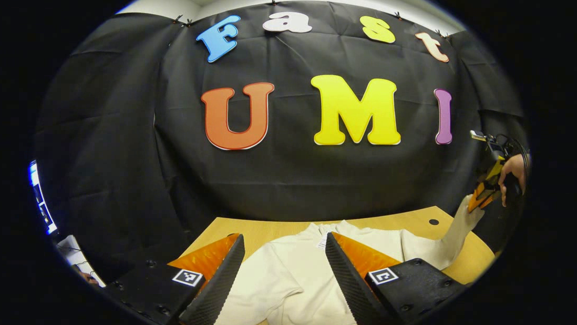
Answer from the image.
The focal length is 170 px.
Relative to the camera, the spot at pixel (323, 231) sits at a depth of 53.7 centimetres.
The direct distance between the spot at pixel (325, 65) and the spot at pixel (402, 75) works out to 34.3 centimetres.
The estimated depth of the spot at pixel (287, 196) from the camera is 61.8 centimetres.
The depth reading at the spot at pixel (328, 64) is 52.8 centimetres.
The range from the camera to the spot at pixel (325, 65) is 53.0 centimetres.
